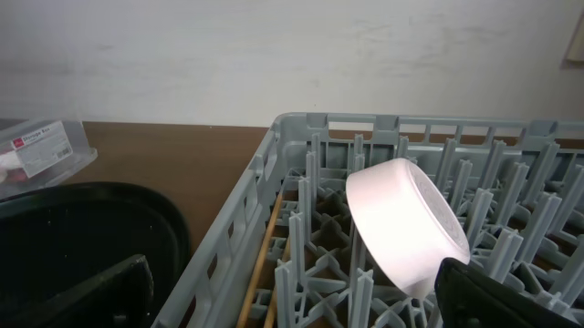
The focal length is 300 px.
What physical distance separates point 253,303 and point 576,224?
14.51 inches

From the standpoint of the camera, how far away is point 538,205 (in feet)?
0.865

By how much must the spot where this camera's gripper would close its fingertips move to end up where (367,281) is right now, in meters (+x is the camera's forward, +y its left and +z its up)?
(0.090, -0.049, -0.039)

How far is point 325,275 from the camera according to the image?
28.6 centimetres

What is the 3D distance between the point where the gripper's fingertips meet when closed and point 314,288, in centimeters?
19.5

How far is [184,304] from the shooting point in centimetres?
17.0

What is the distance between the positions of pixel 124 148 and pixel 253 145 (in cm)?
25.8

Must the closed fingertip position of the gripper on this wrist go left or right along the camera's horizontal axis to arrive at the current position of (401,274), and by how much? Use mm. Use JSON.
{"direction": "right", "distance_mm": 80}

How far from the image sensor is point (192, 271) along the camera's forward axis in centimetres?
18.5

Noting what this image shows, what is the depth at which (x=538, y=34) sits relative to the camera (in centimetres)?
48.6

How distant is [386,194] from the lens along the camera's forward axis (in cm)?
22.5

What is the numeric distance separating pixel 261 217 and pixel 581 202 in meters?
0.369

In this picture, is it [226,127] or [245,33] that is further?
[226,127]

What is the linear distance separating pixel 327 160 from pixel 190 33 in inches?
15.21

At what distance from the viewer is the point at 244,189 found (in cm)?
26.7

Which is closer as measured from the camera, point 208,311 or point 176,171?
point 208,311

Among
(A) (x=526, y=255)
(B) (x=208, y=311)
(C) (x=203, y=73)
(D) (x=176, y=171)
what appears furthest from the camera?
(C) (x=203, y=73)

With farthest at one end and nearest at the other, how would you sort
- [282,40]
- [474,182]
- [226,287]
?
[282,40]
[474,182]
[226,287]

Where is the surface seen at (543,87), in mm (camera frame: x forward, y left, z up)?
(522, -452, 134)

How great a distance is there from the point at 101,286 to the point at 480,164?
433mm

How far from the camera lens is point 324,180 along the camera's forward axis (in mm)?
426

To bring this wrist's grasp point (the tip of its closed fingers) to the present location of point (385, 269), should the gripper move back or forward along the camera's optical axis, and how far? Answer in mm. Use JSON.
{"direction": "forward", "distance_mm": 117}

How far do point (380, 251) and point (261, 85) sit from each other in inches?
18.60

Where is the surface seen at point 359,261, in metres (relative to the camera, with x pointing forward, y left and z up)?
(0.246, -0.059, -0.082)

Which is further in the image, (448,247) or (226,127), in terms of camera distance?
(226,127)

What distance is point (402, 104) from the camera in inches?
22.72

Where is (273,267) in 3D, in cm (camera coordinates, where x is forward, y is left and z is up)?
(30.0, 1.6, -10.6)
